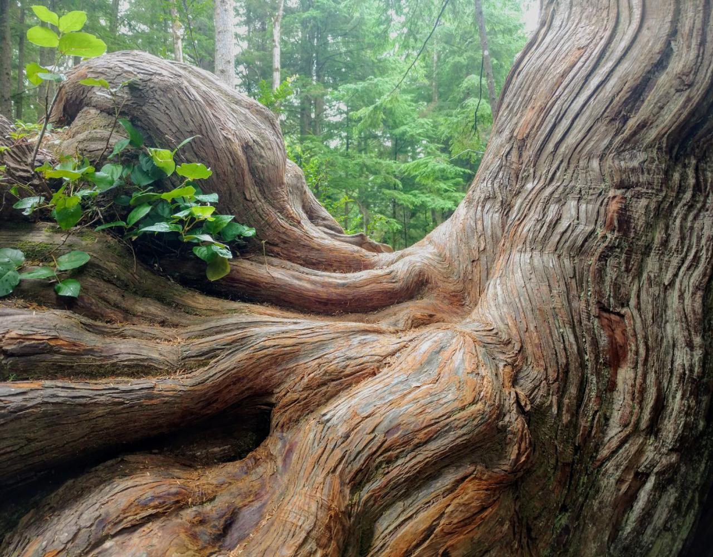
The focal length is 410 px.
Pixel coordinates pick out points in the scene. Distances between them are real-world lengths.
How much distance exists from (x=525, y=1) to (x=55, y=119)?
779cm

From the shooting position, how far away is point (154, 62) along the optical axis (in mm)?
2400

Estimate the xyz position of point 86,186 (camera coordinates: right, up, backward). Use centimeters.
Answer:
(-142, 48, -214)

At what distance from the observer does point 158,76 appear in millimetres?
2303

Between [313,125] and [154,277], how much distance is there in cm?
1158

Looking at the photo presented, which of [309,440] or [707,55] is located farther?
[707,55]

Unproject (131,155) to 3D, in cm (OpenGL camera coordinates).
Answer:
(-126, 68, -226)

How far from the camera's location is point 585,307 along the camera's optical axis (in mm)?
2025

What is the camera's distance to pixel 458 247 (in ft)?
9.68

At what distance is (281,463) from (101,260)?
1.36m

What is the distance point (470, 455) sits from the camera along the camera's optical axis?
1.60 meters

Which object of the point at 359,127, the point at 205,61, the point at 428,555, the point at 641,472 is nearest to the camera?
the point at 428,555

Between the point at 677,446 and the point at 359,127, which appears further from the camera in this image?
the point at 359,127

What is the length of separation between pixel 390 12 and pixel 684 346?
7.22 metres

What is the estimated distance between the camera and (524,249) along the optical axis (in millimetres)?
2332

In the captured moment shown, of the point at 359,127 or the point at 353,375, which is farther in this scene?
the point at 359,127

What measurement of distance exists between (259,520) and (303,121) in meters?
12.8

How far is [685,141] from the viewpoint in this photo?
89.0 inches

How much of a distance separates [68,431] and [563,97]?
320cm

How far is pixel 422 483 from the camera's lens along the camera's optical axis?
155cm

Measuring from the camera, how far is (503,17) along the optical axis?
33.2 feet

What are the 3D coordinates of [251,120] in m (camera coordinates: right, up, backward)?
(-0.76, 1.15, -2.94)

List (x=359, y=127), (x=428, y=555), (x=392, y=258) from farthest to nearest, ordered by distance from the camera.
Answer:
(x=359, y=127)
(x=392, y=258)
(x=428, y=555)
